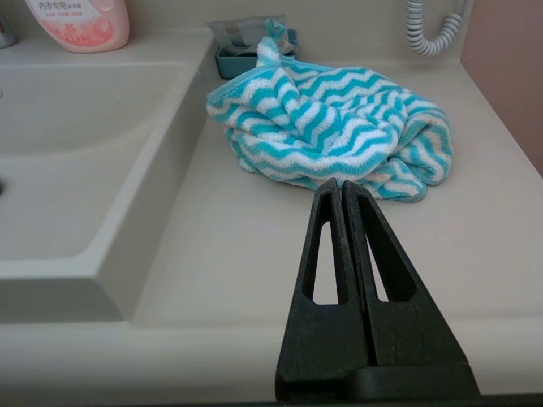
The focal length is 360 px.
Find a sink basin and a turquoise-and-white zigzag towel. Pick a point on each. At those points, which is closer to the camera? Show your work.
Sink basin: pixel (76, 125), depth ≈ 47.5 cm
Turquoise-and-white zigzag towel: pixel (324, 122), depth ≈ 30.8 cm
Comparison: 30.8 < 47.5
Closer: turquoise-and-white zigzag towel
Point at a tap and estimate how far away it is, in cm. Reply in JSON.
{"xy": [0, 34], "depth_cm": 47.0}
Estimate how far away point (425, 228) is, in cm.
33.0
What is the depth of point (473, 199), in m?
0.351
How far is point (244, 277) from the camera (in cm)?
30.5
